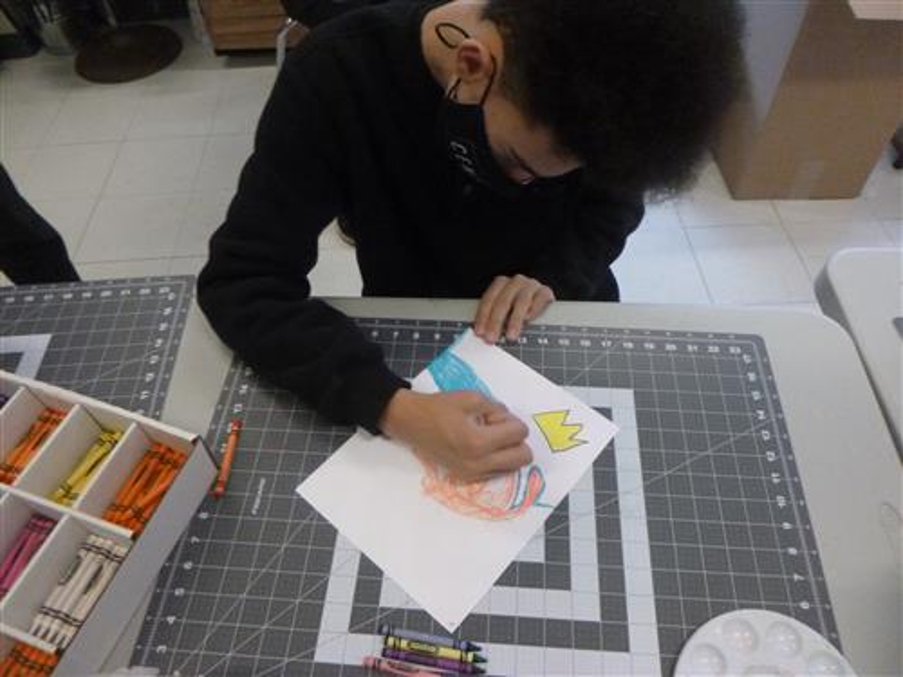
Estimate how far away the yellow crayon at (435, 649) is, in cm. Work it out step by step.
Edge pixels: (384, 641), (486, 659)
Physical span ≈ 9.4 cm
Span in the image = √((486 - 384)² + (659 - 641)²) = 104 px
Focal length ≈ 610 px
Distance = focal length · physical span / span in the image = 610 · 9.4 / 104 = 55.1 cm
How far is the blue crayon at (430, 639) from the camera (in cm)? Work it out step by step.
Edge pixels: (379, 630), (482, 649)
Physical span ≈ 9.6 cm
Span in the image = √((482 - 379)² + (649 - 630)²) = 105 px
Distance = focal length · physical span / span in the image = 610 · 9.6 / 105 = 55.8 cm
